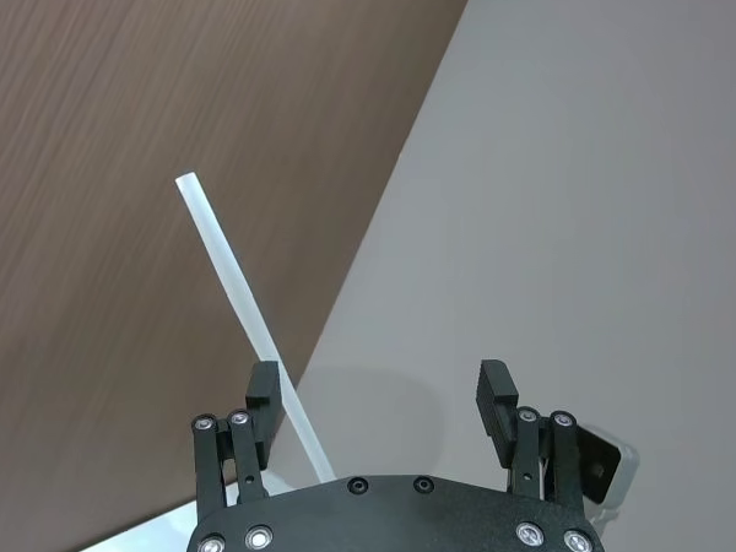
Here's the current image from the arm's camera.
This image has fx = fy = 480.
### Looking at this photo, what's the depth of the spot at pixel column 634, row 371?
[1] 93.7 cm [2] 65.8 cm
2

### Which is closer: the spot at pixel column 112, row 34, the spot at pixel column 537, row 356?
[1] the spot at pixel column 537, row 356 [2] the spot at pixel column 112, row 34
2

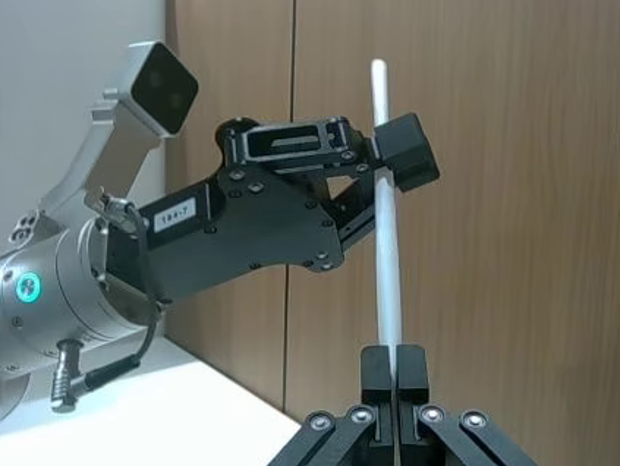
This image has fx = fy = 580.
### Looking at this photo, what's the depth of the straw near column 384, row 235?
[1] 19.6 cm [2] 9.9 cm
1

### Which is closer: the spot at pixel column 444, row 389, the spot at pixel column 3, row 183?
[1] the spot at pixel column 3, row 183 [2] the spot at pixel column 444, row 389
2

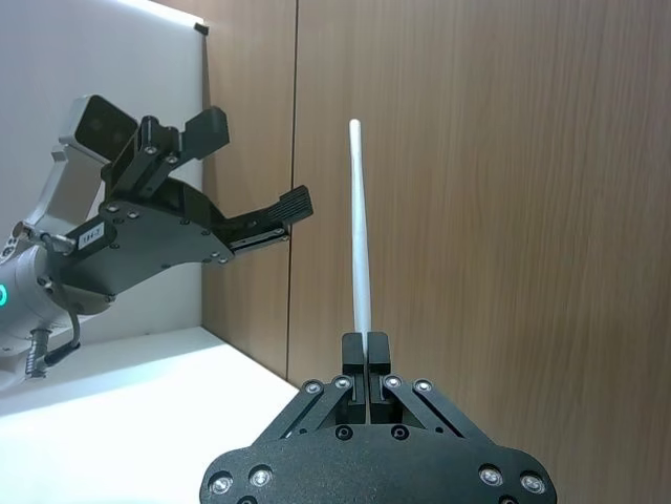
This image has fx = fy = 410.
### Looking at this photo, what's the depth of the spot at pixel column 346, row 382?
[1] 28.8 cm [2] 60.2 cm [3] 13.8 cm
3

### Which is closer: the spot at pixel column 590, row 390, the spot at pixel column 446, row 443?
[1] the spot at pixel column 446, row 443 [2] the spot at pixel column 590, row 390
1

